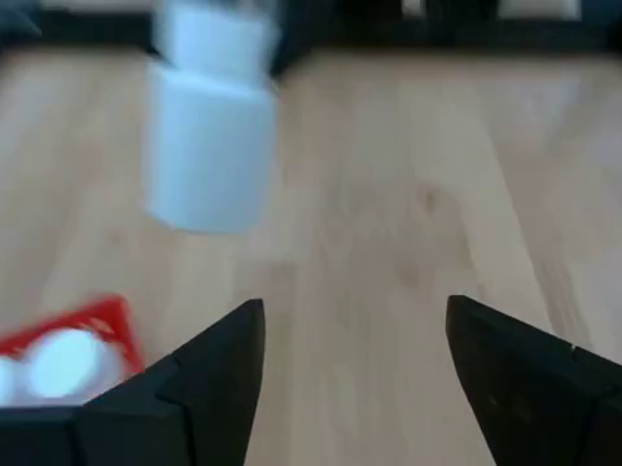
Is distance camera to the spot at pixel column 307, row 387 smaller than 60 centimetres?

Yes

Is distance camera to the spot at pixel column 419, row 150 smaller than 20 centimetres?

No

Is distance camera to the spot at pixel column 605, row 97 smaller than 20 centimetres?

No

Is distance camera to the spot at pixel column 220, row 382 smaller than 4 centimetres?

No

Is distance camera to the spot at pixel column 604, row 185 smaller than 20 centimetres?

No

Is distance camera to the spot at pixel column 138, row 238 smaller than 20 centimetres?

No

